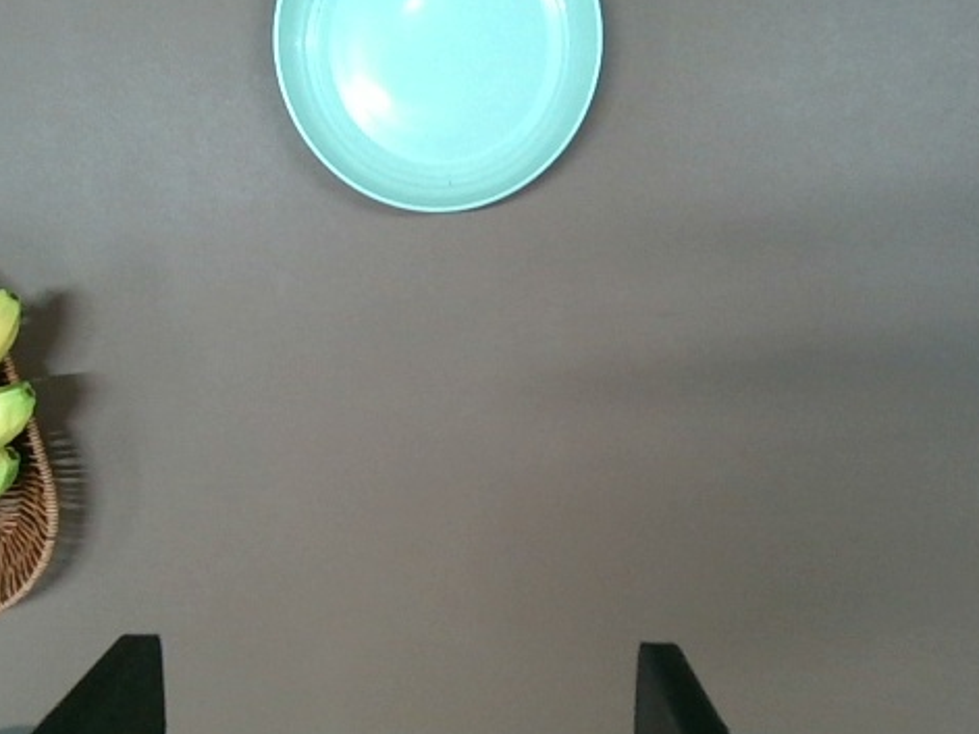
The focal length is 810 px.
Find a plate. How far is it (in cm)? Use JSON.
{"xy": [437, 11], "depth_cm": 49.9}
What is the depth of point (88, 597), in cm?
61.0
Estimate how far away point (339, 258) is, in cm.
54.3
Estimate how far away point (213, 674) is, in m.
0.62
